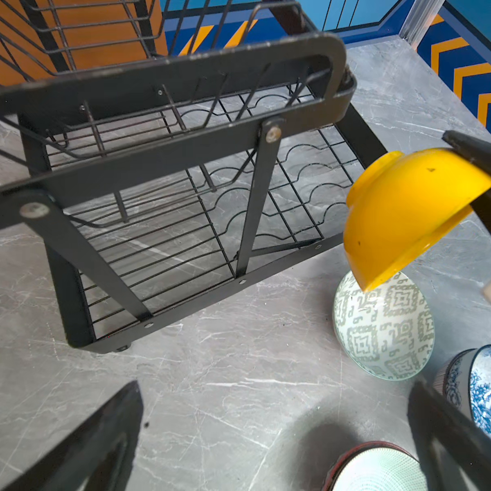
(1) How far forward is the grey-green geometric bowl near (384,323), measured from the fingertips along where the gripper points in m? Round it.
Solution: 0.21 m
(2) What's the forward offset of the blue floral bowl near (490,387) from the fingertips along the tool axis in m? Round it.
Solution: 0.15 m
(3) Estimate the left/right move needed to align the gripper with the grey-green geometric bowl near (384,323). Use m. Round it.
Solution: right 0.14 m
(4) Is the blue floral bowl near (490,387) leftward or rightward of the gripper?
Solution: right
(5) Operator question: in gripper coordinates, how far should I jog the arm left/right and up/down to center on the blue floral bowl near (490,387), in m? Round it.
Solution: right 0.25 m, then down 0.19 m
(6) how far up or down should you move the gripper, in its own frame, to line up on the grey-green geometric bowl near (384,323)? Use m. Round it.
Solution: down 0.16 m
